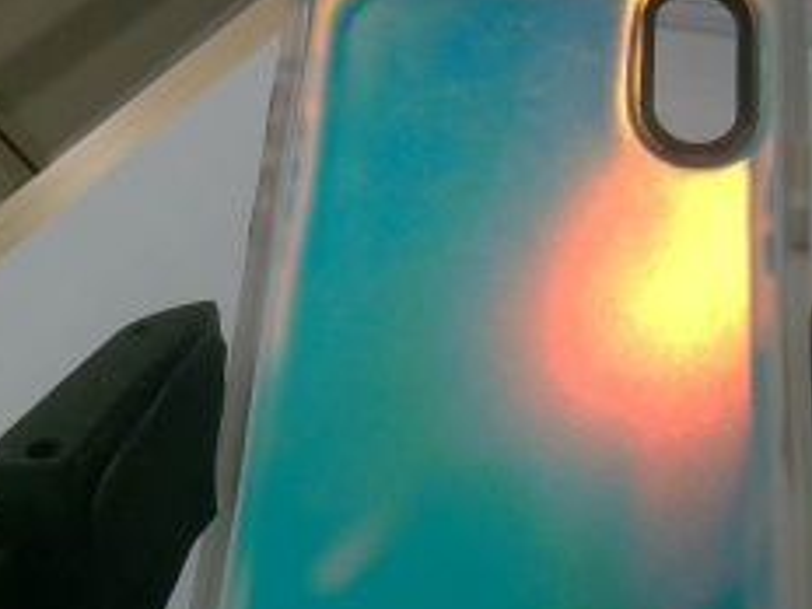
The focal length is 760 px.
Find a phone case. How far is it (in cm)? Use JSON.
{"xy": [519, 337], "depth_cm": 9.1}
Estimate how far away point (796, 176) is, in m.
0.09
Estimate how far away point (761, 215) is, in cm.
9.2
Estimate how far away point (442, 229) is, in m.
0.10
